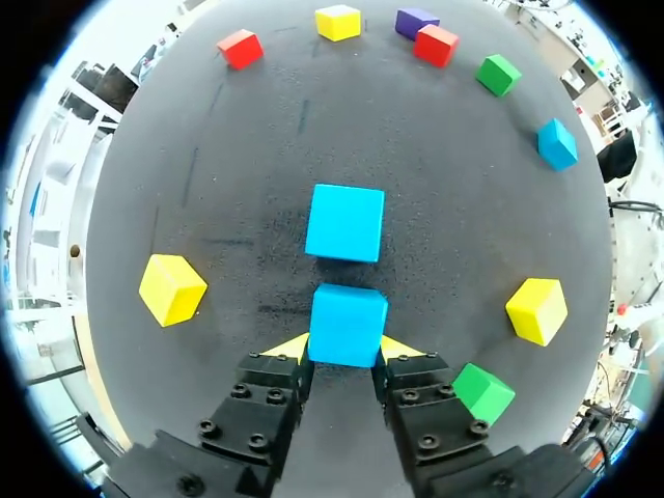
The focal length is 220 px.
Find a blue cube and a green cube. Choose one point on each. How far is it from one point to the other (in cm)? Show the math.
Blue cube: pixel (349, 315), depth ≈ 8.3 cm
Green cube: pixel (485, 394), depth ≈ 8.0 cm
Gap in the image plane ≈ 9.0 cm
Depth gap = 8.3 - 8.0 = 0.3 cm
Straight-line distance = sqrt(gap in the image plane^2 + depth gap^2) = sqrt(9.0^2 + 0.3^2) = 9.0 cm
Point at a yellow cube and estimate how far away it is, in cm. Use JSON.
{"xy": [171, 291], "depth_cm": 8.9}
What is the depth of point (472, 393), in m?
0.087
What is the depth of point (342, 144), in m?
0.121
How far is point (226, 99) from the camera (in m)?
0.128
